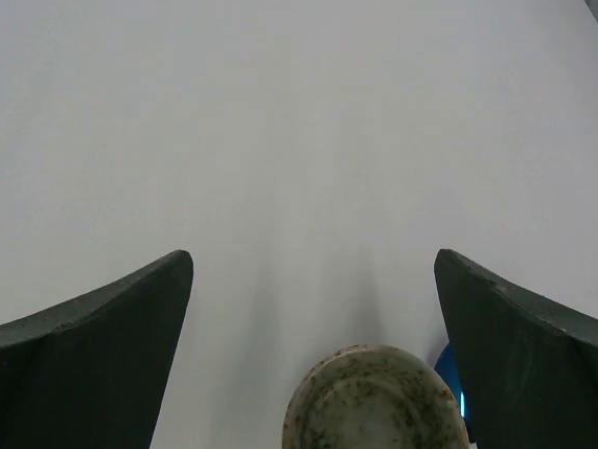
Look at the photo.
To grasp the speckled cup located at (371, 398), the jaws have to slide right.
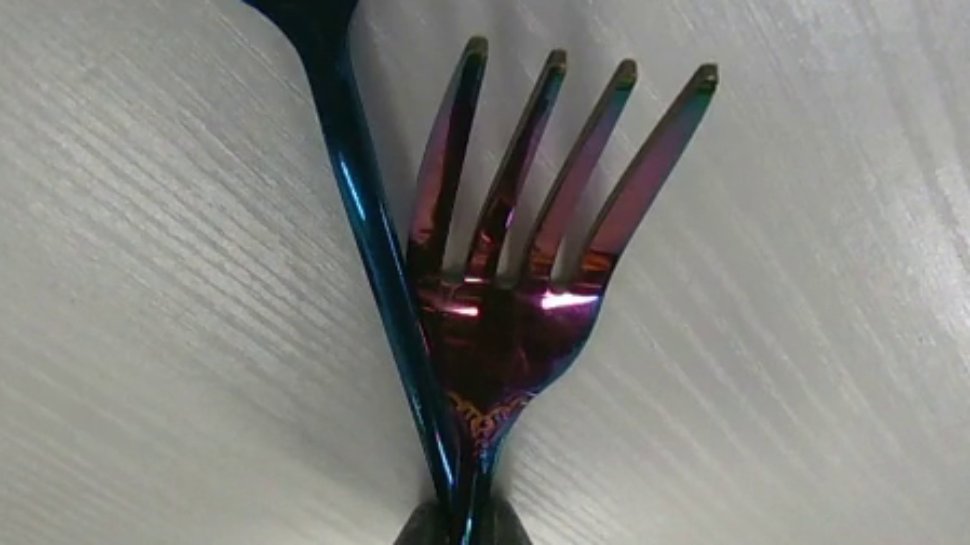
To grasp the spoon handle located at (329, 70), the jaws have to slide left.
